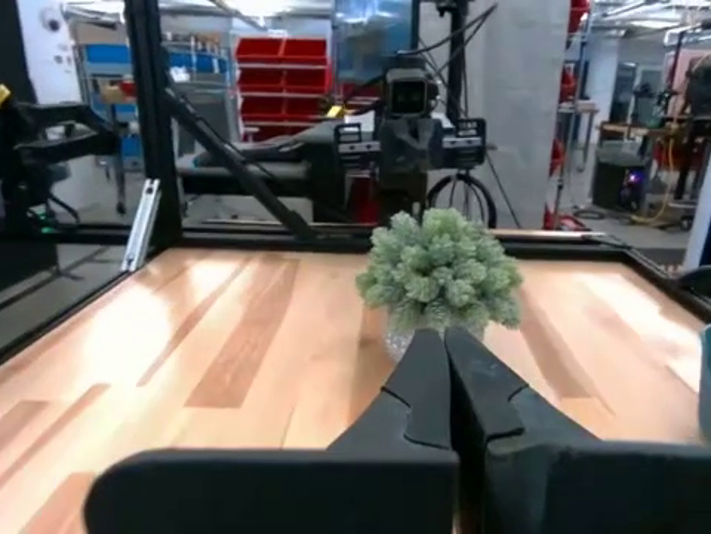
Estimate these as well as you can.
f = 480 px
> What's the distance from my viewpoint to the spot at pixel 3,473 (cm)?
about 32.6 cm
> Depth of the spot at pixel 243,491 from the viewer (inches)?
about 1.4 in
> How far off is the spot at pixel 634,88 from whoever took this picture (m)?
about 4.799 m
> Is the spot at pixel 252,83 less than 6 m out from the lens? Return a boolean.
true
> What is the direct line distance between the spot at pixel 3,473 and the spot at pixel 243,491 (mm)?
about 385 mm
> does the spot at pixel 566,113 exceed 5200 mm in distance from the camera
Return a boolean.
false
